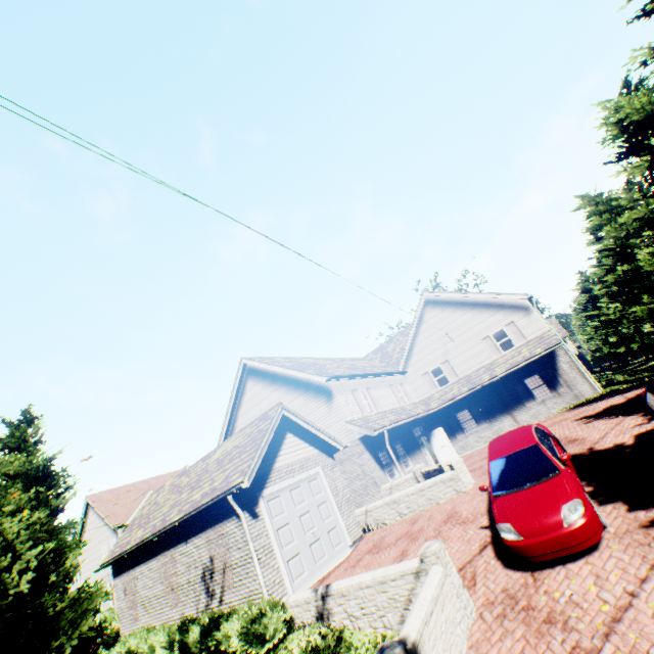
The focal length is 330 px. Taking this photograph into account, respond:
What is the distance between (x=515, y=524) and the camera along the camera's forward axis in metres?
6.75

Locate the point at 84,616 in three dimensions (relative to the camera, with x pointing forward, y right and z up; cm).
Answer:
(1620, -1203, -1435)

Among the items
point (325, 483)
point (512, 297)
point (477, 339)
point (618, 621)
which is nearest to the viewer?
point (618, 621)

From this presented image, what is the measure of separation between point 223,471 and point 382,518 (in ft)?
21.1

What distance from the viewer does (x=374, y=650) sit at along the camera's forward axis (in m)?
6.80

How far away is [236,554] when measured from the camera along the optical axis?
10.3 metres

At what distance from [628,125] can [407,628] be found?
55.0ft

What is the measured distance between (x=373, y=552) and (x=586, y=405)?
41.8 feet

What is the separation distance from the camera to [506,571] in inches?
274

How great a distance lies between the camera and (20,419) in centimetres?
1975

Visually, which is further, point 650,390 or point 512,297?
point 512,297

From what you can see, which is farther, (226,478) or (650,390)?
(226,478)

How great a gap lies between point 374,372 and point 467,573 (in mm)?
14700

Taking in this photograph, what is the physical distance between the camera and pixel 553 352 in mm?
20297

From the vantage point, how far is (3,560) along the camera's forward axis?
4094 millimetres

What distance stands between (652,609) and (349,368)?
60.0 feet

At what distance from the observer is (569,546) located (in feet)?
20.2

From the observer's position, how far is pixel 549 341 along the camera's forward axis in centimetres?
1970

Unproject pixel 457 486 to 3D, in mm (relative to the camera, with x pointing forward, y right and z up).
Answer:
(11289, 4498, -5521)

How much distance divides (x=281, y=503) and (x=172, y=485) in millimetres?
8017

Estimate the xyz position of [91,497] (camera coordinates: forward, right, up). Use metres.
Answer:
(33.94, -24.45, -17.66)

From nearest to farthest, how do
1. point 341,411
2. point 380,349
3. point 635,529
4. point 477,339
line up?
point 635,529 < point 341,411 < point 477,339 < point 380,349
